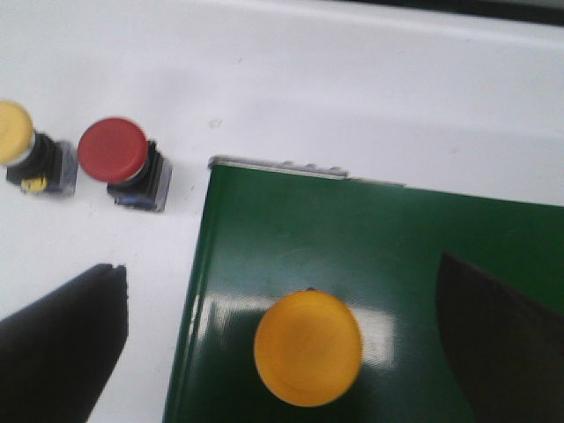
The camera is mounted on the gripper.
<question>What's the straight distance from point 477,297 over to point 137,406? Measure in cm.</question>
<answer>25.2</answer>
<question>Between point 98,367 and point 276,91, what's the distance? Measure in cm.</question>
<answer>27.3</answer>
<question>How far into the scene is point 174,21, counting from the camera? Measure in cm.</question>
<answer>34.9</answer>
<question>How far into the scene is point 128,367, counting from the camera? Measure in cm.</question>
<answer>27.8</answer>
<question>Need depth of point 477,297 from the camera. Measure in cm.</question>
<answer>8.8</answer>
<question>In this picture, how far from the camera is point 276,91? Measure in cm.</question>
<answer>33.3</answer>
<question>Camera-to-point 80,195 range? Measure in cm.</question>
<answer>30.8</answer>
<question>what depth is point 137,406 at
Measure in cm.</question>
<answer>27.2</answer>
